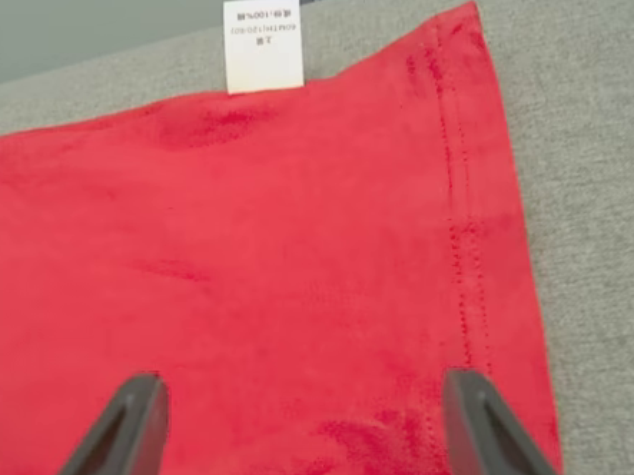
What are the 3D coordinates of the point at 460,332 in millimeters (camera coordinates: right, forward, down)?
(33, 165, 22)

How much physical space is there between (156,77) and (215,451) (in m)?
0.195

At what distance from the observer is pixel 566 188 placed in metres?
0.196

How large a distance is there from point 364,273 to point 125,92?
0.165m

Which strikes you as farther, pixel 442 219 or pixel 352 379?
pixel 442 219

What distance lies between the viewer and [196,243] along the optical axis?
20.8 centimetres

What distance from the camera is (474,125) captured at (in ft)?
0.695

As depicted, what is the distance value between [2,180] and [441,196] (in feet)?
0.524

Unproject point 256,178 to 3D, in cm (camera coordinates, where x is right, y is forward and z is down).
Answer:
(-1.8, 22.3, -1.8)

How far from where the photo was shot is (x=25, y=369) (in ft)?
0.613

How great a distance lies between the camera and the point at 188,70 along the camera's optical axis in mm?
304

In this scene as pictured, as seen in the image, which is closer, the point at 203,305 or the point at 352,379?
the point at 352,379

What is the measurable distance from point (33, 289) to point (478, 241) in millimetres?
130

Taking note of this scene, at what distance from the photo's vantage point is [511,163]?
0.198 metres

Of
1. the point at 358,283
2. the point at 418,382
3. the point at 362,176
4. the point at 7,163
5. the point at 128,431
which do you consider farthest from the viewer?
the point at 7,163

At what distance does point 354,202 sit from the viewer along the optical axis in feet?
0.673

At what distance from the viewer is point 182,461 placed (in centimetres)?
15.7

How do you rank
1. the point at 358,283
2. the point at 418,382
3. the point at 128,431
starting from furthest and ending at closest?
the point at 358,283
the point at 418,382
the point at 128,431

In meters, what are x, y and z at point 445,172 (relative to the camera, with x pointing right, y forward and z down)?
(0.036, 0.202, -0.017)

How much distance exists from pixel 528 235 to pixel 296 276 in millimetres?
61

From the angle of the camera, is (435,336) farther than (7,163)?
No

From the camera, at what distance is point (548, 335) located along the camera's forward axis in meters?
0.164

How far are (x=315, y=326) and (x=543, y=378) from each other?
55mm
